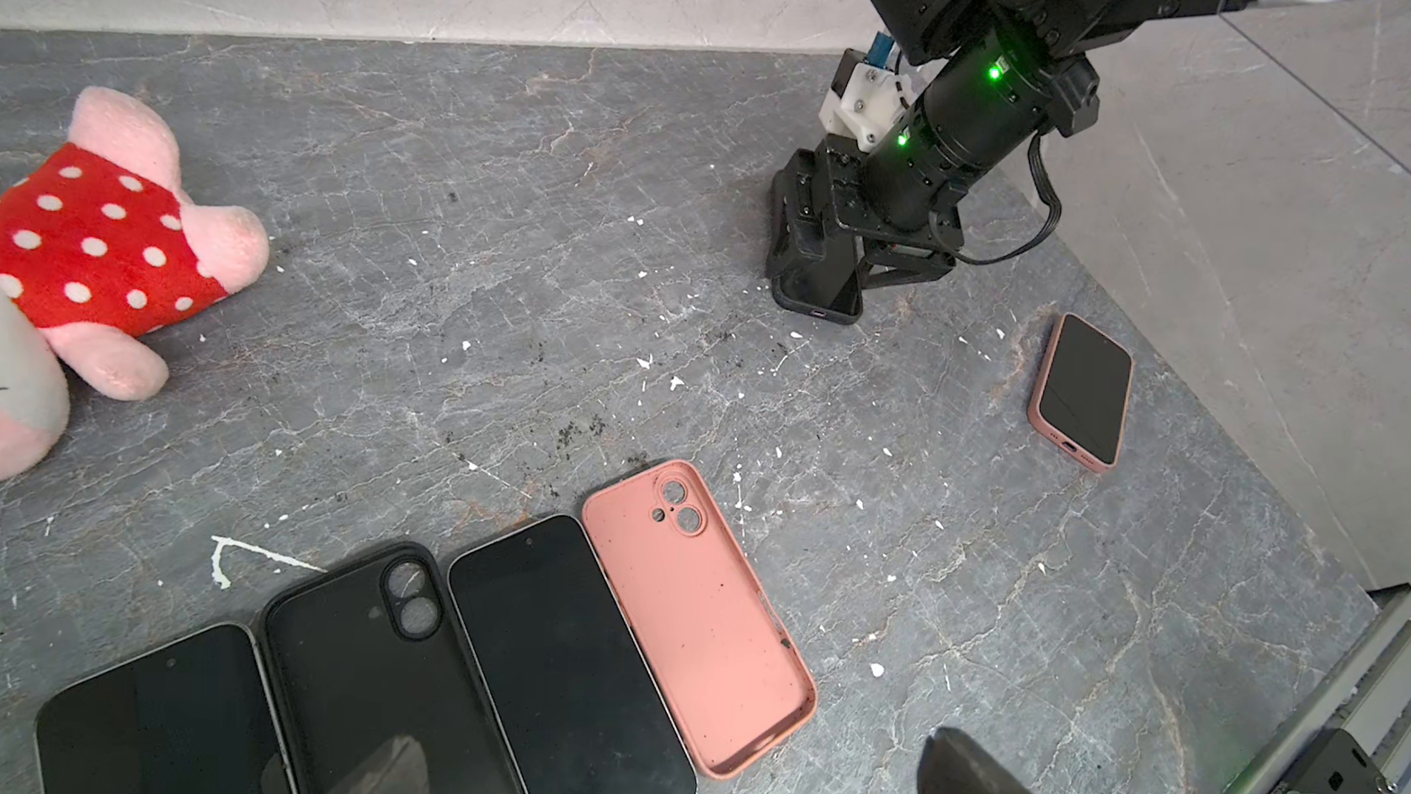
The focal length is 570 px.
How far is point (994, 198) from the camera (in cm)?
61.0
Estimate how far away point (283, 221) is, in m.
0.353
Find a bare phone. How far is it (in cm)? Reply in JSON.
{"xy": [149, 779], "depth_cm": 21.6}
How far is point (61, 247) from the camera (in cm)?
24.3
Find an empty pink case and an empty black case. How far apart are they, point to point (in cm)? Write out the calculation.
Empty pink case: at (700, 619), depth ≈ 30.5 cm
Empty black case: at (385, 716), depth ≈ 24.6 cm
Offset in the image plane ≈ 14.2 cm
Depth offset = 30.5 - 24.6 = 5.9 cm
Straight-line distance = √(offset in the image plane² + depth offset²) = √(14.2² + 5.9²) = 15.4 cm
